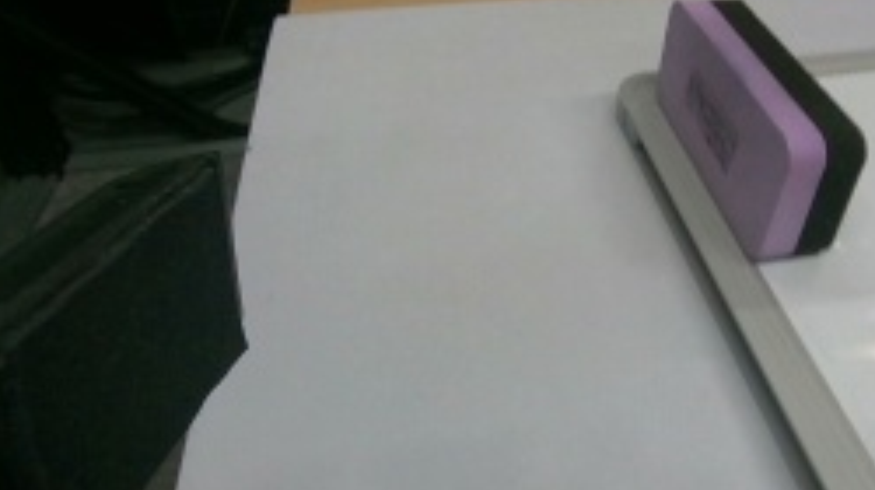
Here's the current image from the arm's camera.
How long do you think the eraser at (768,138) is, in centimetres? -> about 10.7cm
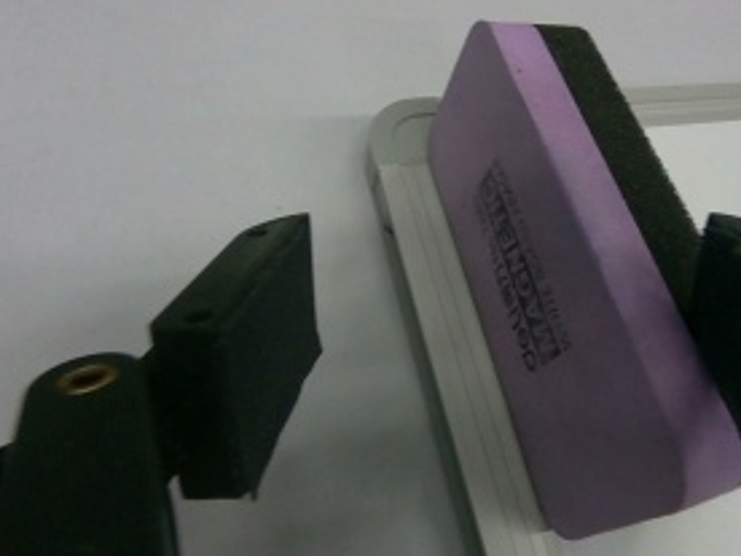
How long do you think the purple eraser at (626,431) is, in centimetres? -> about 10.1cm
